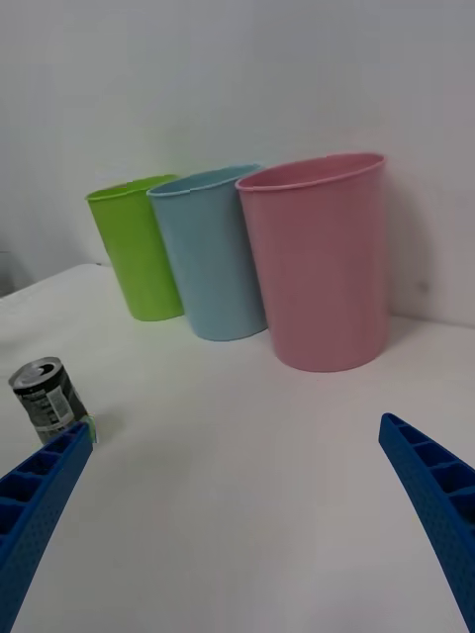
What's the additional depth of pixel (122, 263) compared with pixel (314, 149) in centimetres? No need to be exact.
14 centimeters.

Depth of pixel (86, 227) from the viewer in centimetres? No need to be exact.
106 centimeters.

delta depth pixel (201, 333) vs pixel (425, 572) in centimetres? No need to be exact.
34 centimeters.

